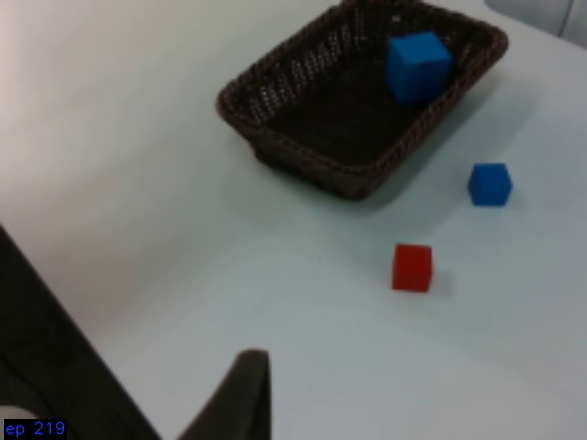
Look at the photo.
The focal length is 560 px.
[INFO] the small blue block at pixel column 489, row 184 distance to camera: 51 centimetres
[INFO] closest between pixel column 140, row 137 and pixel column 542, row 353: pixel column 542, row 353
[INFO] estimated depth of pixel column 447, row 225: 52 centimetres
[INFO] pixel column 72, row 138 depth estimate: 61 centimetres
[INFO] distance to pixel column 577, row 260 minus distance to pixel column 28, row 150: -11 centimetres
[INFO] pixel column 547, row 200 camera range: 54 centimetres
